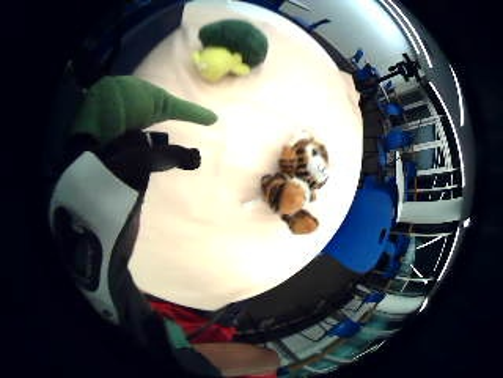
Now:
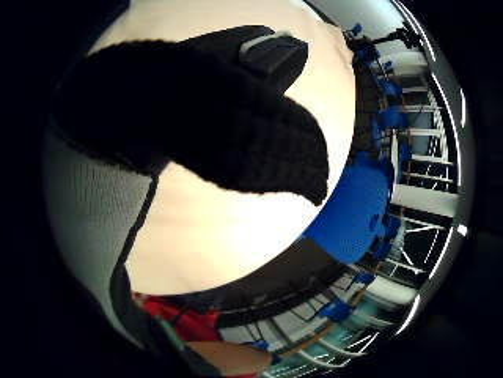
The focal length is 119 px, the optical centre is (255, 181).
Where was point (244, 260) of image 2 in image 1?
[296, 261]
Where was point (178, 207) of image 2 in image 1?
[268, 220]
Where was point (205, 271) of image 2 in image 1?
[270, 271]
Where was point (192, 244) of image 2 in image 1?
[269, 248]
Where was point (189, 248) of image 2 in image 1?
[267, 250]
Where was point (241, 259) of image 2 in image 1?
[295, 259]
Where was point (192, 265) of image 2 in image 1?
[264, 265]
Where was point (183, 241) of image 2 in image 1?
[264, 246]
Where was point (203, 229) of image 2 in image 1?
[279, 236]
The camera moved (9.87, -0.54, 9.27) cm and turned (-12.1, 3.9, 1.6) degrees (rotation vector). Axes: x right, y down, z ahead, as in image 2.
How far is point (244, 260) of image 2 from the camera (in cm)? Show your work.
Match in image 1: (296, 261)
Lens distortion: too large to triangulate
Depth by eye ≈ 17.3 cm
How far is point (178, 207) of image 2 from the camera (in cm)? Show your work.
Match in image 1: (268, 220)
Lens distortion: too large to triangulate
Depth by eye ≈ 12.1 cm
